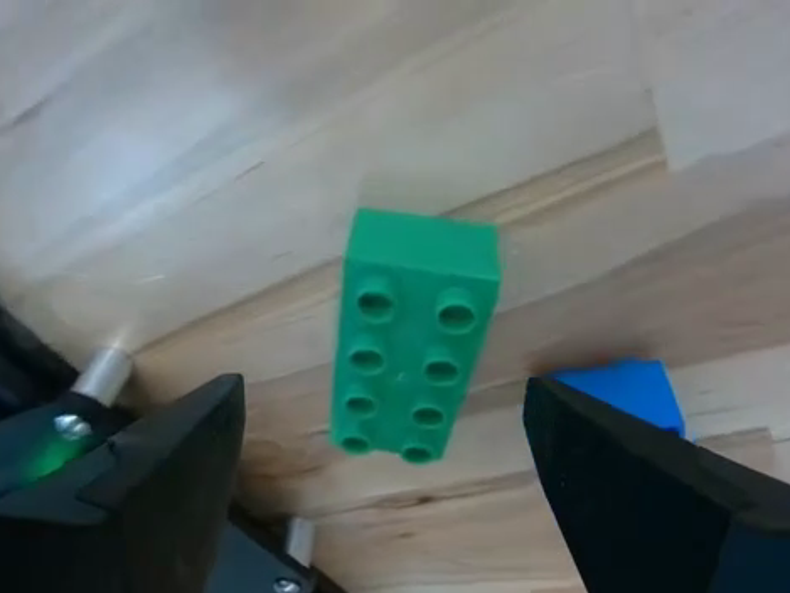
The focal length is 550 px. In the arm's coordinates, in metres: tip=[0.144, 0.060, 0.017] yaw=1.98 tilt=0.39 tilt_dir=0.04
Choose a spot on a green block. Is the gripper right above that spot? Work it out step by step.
Green block: at (418, 334)
Going straight down, the gripper lands at: (401, 351)
Error right in the image ≈ 0.003 m
Error up in the image ≈ 0.005 m
Image right, in the arm's axes = (cos(yaw), sin(yaw)) = (cos(1.98), sin(1.98)) = (-0.398, 0.917)
Image up, in the arm's axes = (-sin(yaw), cos(yaw)) = (-0.917, -0.398)
Move = error right × image right + error up × image up = 0.003 × (-0.398, 0.917) + 0.005 × (-0.917, -0.398) = (-0.006, 0.001) m
Target = tip + move = (0.144, 0.060) + (-0.006, 0.001) = (0.138, 0.061) m
Distance to move = √((-0.006)² + 0.001²) = 0.006 m
Lined up (within 0.02 m)? 0.006 < 0.02, so yes
